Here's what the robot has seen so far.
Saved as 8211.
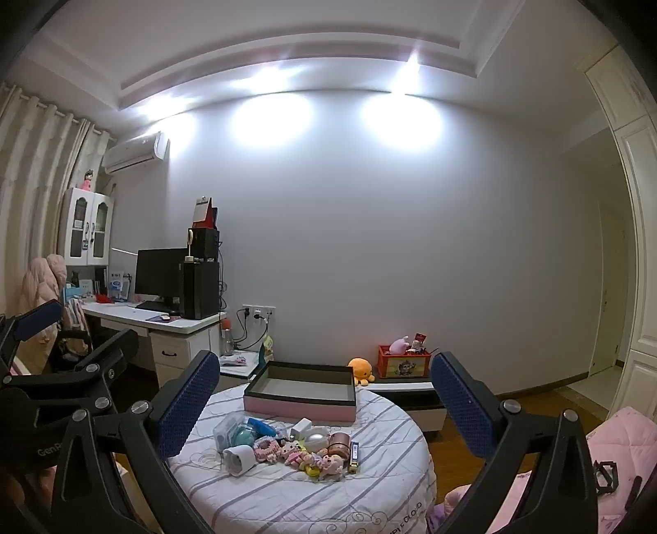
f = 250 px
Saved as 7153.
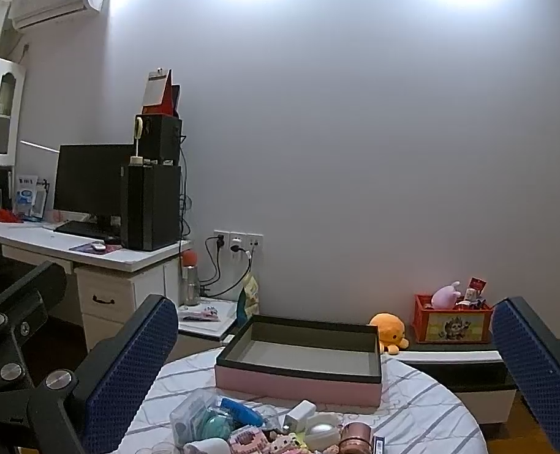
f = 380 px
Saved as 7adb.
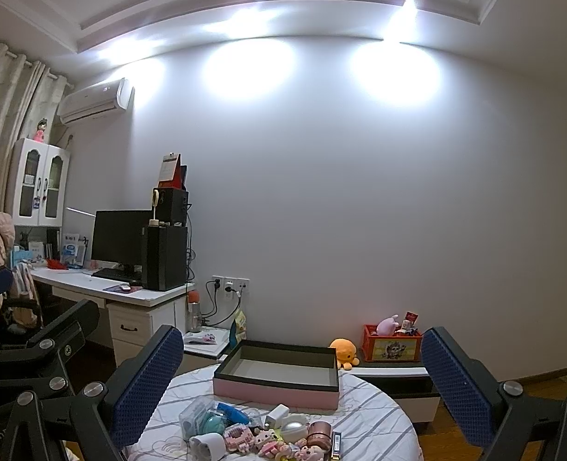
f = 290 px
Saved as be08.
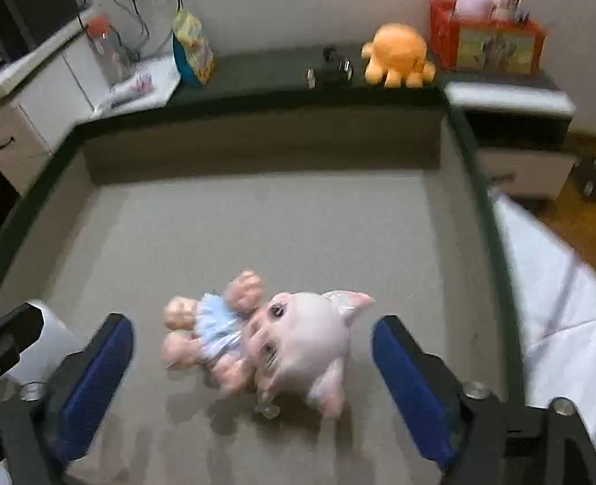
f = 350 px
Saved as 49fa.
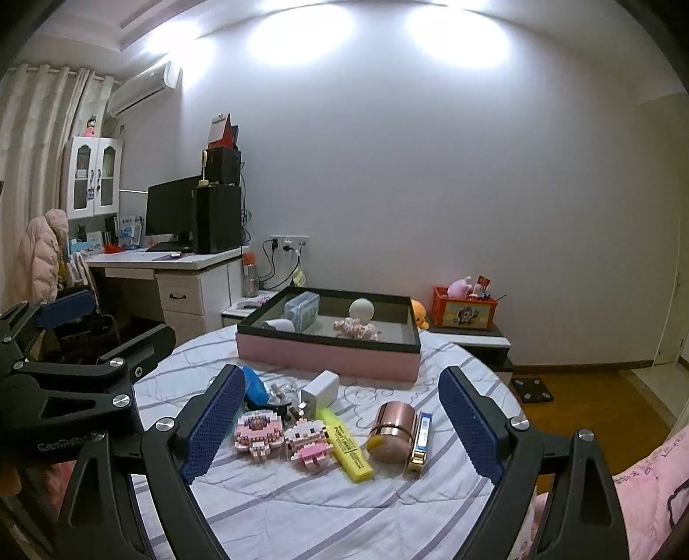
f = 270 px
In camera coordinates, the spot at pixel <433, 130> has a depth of 1.28 metres.
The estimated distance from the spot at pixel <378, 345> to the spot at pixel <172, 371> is 0.31 metres.
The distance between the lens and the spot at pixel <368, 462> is 0.22 metres.
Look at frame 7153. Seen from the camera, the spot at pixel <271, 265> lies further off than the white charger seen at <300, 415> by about 1.29 metres.
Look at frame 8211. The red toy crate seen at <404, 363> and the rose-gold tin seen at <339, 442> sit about 1.18 metres from each other.
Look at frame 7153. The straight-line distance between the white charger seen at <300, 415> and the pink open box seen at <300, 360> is 0.23 metres.
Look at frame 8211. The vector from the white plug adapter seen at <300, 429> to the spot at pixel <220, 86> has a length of 2.32 metres.
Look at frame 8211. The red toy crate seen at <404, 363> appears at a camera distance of 1.47 metres.
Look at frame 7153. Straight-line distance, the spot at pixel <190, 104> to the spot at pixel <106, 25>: 0.85 metres.
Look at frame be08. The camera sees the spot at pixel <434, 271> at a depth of 0.18 metres.
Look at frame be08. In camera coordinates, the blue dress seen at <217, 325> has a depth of 0.13 metres.
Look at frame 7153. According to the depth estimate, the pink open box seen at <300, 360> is 0.72 metres from the camera.
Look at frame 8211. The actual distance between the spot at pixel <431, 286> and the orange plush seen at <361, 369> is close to 0.76 metres.
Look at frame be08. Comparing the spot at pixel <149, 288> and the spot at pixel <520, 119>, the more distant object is the spot at pixel <520, 119>.
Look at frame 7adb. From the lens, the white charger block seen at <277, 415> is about 0.45 metres away.
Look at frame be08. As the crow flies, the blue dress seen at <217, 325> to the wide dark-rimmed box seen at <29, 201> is 0.18 metres.
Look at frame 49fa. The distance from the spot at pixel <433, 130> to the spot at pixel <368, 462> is 1.54 metres.
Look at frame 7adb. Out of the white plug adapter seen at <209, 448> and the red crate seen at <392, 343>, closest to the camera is the white plug adapter.
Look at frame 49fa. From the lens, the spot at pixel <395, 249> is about 1.47 metres away.
